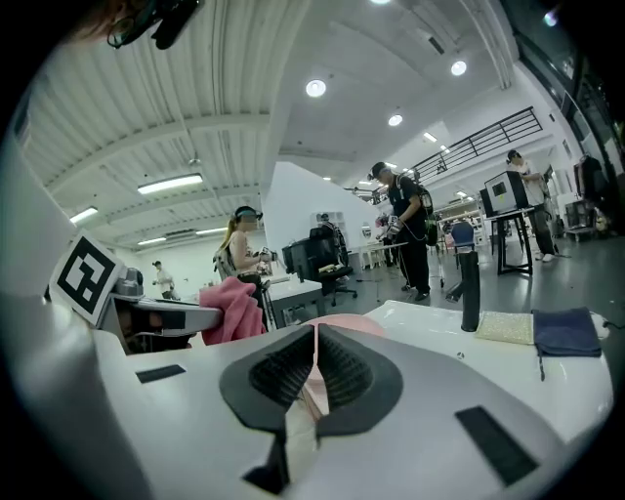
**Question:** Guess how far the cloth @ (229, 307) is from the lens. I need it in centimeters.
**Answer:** Approx. 17.0 cm.

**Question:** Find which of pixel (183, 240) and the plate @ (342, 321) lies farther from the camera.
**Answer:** Pixel (183, 240).

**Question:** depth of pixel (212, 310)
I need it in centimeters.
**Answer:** Approx. 15.1 cm.

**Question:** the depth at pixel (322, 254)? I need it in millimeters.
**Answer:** Approx. 2425 mm.

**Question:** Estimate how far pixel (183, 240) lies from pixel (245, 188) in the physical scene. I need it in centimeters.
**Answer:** Approx. 299.6 cm.

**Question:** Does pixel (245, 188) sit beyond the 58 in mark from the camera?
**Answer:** Yep.

